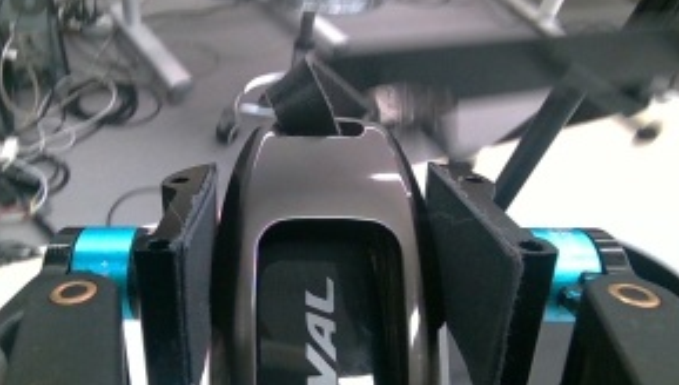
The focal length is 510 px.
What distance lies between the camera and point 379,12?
2.033 m

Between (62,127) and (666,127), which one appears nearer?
(666,127)

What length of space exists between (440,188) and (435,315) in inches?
0.95

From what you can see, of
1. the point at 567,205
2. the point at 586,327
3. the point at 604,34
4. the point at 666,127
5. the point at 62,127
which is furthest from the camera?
the point at 62,127

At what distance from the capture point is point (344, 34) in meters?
1.861

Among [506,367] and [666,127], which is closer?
[506,367]

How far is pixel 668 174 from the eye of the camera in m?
0.477

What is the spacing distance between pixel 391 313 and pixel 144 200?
116.1 centimetres

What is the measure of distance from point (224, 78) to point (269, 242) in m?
1.546

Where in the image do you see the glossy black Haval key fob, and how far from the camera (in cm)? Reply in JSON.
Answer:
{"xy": [320, 318], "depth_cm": 8.7}

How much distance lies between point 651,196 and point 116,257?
472 millimetres

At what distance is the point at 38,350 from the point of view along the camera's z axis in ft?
0.179

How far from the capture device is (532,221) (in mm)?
399

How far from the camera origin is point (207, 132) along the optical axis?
135.9 centimetres

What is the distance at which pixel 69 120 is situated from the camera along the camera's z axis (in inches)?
50.51

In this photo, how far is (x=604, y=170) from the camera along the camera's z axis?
1.531 ft

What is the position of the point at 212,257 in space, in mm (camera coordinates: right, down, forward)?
(-24, 12, 93)

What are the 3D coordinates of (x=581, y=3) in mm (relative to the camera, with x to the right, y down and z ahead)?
(1061, -838, 2412)
